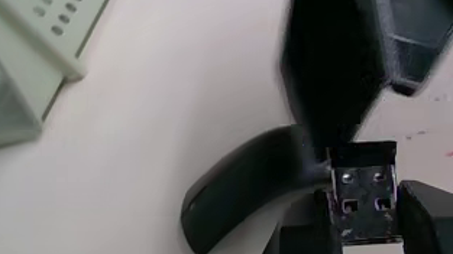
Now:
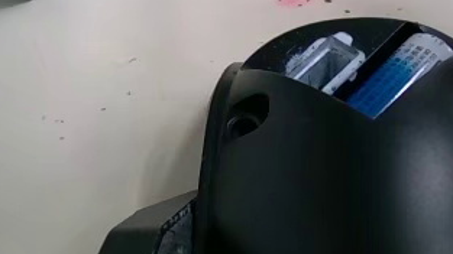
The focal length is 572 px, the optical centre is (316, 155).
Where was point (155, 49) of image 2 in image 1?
hidden
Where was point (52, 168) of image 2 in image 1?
out of view
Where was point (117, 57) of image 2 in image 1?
hidden
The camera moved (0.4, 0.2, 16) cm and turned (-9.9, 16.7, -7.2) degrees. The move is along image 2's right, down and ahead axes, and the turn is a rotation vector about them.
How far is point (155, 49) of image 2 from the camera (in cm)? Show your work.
In image 1: hidden, so can't triangulate
Estimated depth ≈ 13.8 cm
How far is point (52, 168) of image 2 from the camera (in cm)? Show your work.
In image 1: out of view, so can't triangulate
Estimated depth ≈ 12.0 cm
